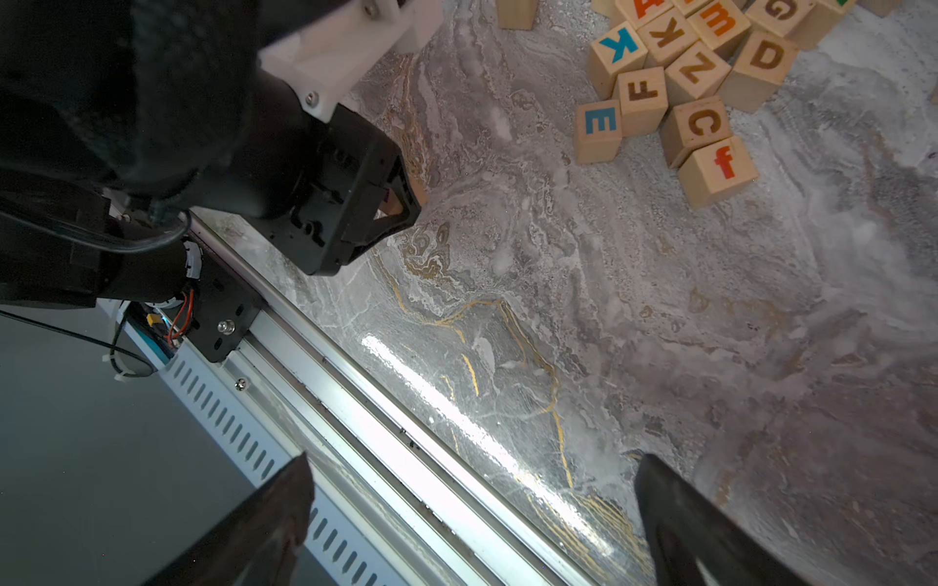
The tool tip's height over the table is 160 mm.
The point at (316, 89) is 154 mm above the table.
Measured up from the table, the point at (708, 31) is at 30 mm.
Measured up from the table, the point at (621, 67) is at 29 mm.
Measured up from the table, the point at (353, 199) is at 142 mm.
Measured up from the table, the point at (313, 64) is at 154 mm.
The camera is 259 mm above the table.
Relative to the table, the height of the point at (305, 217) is 138 mm.
